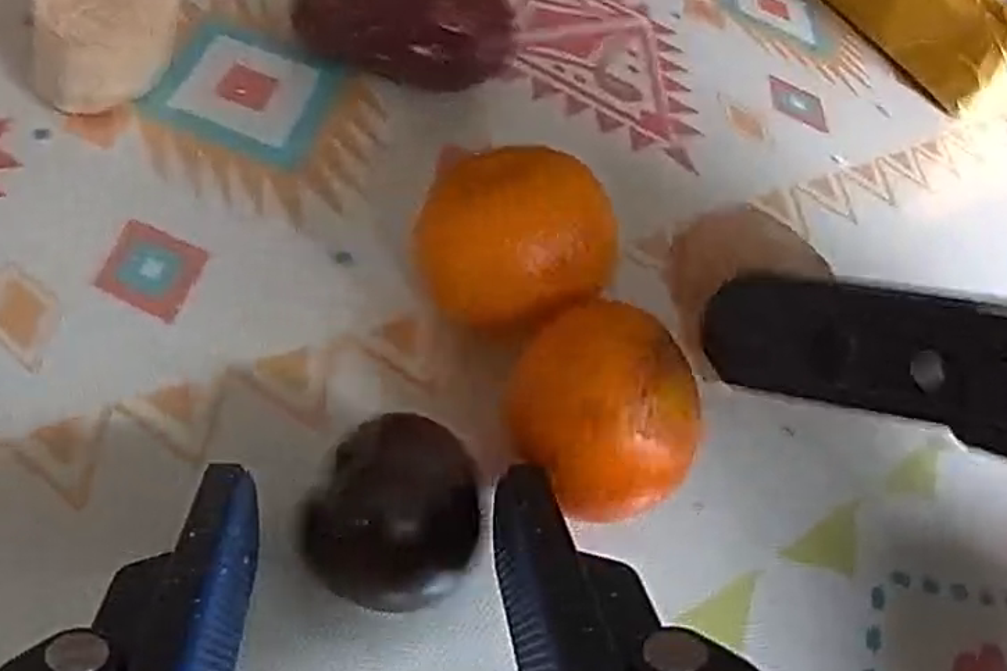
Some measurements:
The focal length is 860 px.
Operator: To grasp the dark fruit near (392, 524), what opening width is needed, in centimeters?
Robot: 2.3 cm
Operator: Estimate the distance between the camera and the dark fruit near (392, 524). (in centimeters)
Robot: 10.8 cm
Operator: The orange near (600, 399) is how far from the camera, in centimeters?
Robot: 11.8 cm
